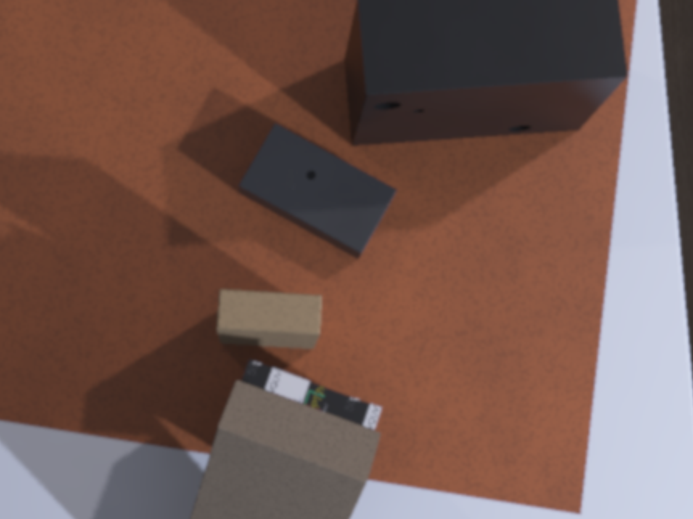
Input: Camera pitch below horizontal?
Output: 80°
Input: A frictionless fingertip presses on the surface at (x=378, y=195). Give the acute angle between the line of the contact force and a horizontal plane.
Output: 90°
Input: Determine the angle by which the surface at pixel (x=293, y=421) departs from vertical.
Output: 54°
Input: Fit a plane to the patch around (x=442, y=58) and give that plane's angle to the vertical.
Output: 90°
